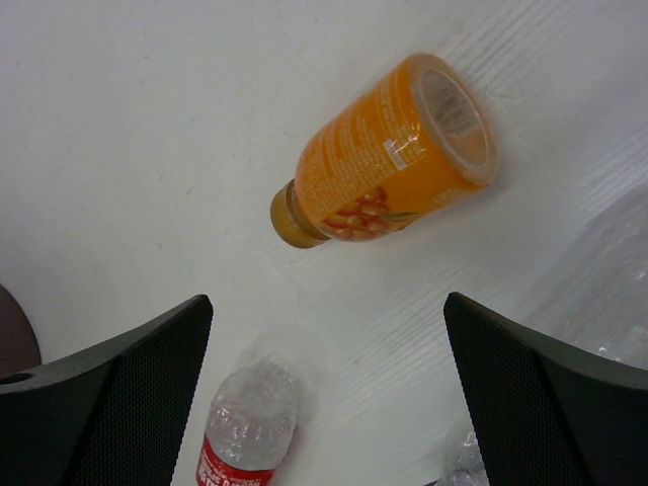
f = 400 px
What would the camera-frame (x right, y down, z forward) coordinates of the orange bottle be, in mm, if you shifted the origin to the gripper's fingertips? (30, -54, -2)
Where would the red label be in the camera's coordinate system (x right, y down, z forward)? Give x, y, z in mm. (-87, 150, 277)
